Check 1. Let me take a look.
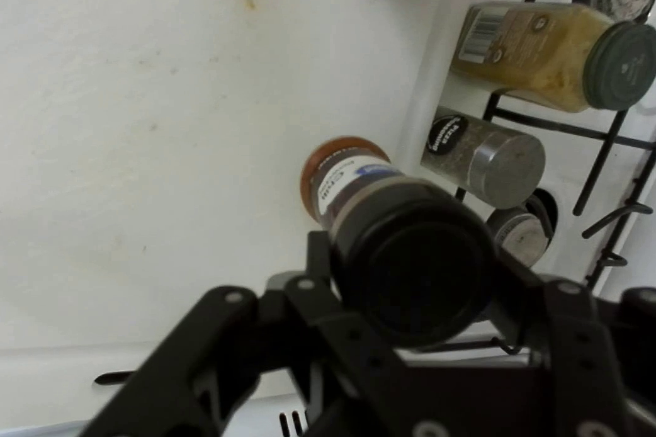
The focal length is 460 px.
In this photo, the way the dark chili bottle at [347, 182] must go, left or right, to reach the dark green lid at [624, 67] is right.
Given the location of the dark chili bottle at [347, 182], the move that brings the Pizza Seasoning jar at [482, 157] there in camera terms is 3.2 in to the left, 0.8 in down and 3.2 in back.
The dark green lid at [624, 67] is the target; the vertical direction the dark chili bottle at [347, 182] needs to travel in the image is up.
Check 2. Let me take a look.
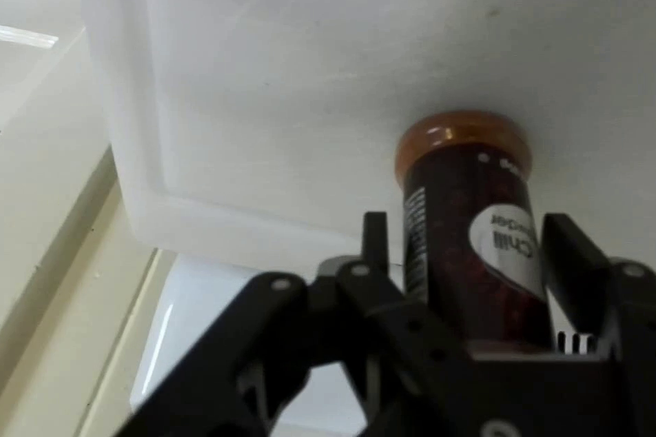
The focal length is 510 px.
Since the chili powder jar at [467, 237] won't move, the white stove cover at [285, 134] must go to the right in the image to meet it.
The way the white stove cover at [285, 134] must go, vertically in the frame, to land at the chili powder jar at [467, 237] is down.
